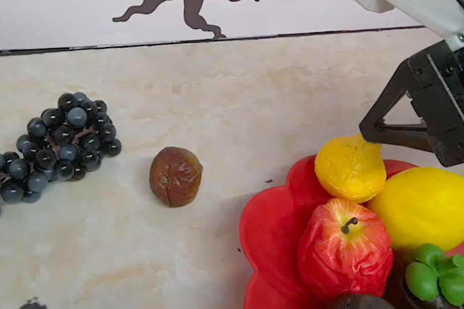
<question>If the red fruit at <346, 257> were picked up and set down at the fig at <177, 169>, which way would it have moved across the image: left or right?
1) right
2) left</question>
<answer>2) left</answer>
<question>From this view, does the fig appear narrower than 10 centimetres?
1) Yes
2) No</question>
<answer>1) Yes</answer>
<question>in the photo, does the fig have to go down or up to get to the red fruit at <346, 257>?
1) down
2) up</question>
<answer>1) down</answer>
